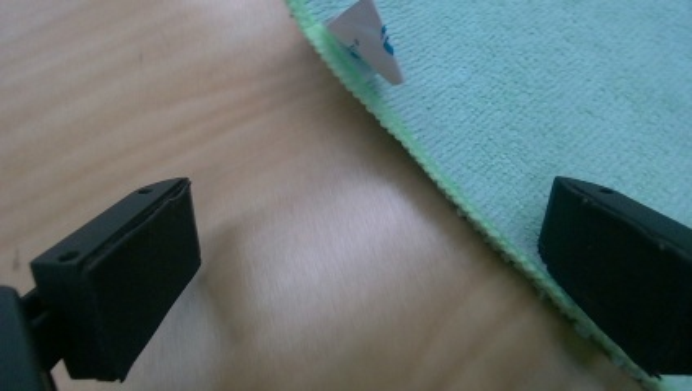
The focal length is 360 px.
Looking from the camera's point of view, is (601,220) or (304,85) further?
(304,85)

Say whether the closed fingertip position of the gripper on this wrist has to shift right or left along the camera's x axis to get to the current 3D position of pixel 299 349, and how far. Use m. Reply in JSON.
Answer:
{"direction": "left", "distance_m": 0.022}

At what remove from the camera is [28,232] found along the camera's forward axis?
4.26 inches

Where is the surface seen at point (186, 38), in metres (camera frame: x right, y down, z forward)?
(-0.062, -0.061, 0.136)

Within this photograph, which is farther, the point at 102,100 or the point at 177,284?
the point at 102,100

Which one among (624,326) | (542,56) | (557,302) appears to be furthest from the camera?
(542,56)

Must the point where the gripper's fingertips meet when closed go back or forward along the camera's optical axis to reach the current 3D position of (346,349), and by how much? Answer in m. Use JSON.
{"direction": "back", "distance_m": 0.020}

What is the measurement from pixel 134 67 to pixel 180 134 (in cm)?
3.8

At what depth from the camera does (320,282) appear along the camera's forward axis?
0.098 meters

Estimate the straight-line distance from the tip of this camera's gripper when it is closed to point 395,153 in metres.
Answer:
0.016

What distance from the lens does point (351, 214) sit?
0.347ft

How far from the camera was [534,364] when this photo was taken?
0.290 feet

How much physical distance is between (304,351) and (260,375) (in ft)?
0.041

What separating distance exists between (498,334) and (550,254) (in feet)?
0.081

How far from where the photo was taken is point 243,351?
0.093 m

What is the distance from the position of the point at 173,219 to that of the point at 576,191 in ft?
0.287

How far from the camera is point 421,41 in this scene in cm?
11.4

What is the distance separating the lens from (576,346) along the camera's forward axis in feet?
0.293

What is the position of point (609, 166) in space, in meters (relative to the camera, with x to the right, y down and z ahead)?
(0.072, -0.008, 0.096)

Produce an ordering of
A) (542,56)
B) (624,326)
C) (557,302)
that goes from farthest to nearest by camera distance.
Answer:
(542,56) > (557,302) > (624,326)

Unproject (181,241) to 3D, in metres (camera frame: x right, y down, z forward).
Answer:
(-0.037, 0.010, 0.080)

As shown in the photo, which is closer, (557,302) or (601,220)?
(601,220)

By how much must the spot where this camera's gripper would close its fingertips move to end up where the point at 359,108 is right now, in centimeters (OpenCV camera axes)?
(-0.5, -3.1, 0.8)

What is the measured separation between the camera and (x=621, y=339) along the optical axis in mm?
67

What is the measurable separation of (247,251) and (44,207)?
68 mm

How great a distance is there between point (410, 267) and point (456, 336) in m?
0.021

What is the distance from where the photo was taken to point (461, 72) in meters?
0.109
